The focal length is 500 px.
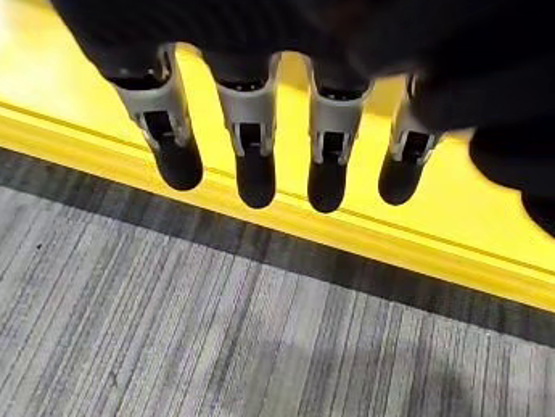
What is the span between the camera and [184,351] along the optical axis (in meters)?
0.589

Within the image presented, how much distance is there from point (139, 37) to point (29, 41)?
0.509 m

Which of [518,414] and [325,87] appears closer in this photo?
[325,87]

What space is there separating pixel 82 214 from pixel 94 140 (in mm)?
214

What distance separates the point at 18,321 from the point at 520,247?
1.834 feet

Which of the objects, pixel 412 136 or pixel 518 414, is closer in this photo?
pixel 412 136

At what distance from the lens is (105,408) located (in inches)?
21.82

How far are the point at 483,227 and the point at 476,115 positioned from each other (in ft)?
1.399

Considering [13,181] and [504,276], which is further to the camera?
[13,181]

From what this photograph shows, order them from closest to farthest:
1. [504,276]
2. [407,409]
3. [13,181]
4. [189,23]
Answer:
[189,23] → [504,276] → [407,409] → [13,181]

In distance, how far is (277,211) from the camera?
504 mm

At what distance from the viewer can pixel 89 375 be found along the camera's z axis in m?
0.572

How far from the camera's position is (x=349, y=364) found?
1.922 feet

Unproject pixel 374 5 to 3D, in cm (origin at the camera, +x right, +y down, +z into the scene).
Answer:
(1.2, -2.4, 6.7)

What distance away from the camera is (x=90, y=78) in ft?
1.690

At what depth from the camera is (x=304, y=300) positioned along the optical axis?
625mm

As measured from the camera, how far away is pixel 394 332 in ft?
1.993

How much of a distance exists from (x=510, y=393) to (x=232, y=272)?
0.378 m

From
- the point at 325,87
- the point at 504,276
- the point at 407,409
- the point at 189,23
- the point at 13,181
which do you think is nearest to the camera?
the point at 189,23

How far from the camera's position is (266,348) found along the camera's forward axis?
0.594 m

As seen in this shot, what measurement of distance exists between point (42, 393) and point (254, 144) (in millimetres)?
524

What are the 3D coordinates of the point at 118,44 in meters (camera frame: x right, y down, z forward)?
(-0.026, -0.027, 0.093)

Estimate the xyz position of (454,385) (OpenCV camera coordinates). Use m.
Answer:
(0.216, 0.214, 0.576)
